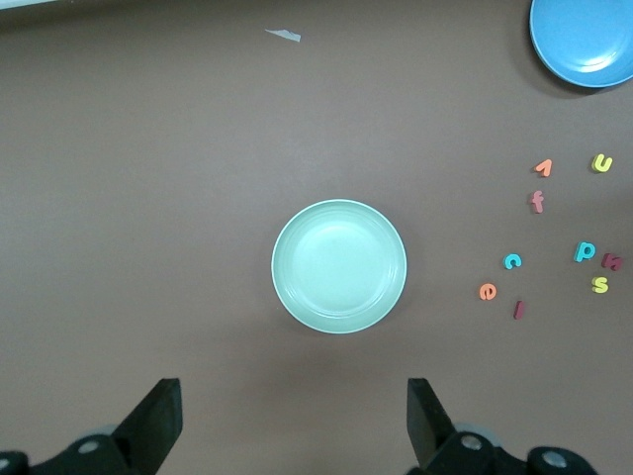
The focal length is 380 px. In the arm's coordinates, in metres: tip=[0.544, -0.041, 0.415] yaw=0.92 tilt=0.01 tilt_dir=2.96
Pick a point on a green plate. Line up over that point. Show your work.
Green plate: pixel (339, 257)
Spot straight below the gripper: (314, 261)
Error right in the image ≈ 0.038 m
Error up in the image ≈ 0.004 m
Image right, in the arm's axes = (cos(yaw), sin(yaw)) = (cos(0.92), sin(0.92)) = (0.606, 0.796)
Image up, in the arm's axes = (-sin(yaw), cos(yaw)) = (-0.796, 0.606)
Move = error right × image right + error up × image up = 0.038 × (0.606, 0.796) + 0.004 × (-0.796, 0.606) = (0.020, 0.033) m
Target = tip + move = (0.544, -0.041) + (0.020, 0.033) = (0.564, -0.008) m
Length of the move = √(0.020² + 0.033²) = 0.039 m
Already lined up (within 0.02 m)? 0.039 ≥ 0.02, so no
